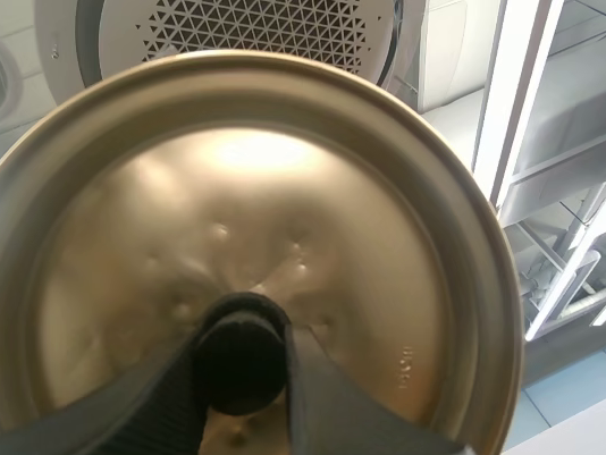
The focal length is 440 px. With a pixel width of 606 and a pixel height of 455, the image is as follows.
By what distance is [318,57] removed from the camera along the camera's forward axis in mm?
1254

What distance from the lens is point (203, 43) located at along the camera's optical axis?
110.2 centimetres

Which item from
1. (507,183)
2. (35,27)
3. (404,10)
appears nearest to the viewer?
(35,27)

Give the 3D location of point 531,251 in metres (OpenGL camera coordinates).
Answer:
(2.386, -0.249, -4.635)

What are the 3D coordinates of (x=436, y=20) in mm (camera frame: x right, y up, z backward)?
(407, 633, -1356)

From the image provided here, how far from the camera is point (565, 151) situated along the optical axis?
251.3 centimetres

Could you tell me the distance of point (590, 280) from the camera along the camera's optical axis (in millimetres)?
5073

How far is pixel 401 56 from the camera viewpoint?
142.9 centimetres

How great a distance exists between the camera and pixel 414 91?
1.642m

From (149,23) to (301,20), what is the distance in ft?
1.256

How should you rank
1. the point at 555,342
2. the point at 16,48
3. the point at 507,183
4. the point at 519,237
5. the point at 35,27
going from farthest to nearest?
the point at 555,342, the point at 519,237, the point at 507,183, the point at 16,48, the point at 35,27

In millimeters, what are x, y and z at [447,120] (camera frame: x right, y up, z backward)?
(781, 578, -2405)

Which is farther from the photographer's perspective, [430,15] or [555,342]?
[555,342]

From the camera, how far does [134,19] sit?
3.325ft

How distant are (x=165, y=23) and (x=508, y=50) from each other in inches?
49.79

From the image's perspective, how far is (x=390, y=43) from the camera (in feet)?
4.474

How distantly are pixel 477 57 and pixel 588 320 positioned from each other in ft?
16.594

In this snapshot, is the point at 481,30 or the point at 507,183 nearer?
the point at 481,30

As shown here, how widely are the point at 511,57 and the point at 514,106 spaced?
0.256 m

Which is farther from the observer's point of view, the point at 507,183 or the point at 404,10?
the point at 507,183

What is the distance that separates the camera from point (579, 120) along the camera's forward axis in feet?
7.759

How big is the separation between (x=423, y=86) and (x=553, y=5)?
503mm

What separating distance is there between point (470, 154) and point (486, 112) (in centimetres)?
42.4
